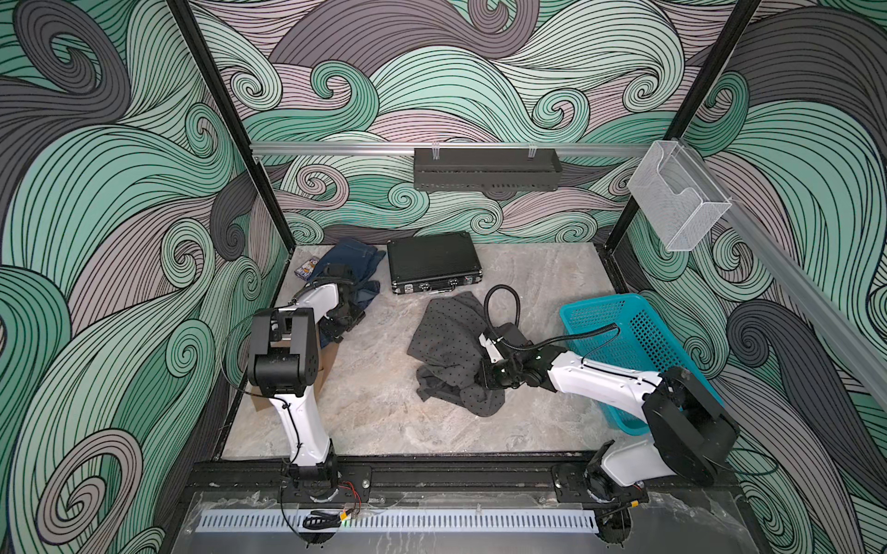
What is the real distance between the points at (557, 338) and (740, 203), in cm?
51.6
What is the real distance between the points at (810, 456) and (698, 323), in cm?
33.1
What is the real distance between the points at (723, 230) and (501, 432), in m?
0.717
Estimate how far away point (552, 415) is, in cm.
85.3
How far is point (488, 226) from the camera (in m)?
1.225
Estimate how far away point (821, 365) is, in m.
0.597
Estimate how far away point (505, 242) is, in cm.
126.9
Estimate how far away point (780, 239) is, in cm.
66.7
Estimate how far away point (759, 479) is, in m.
0.712
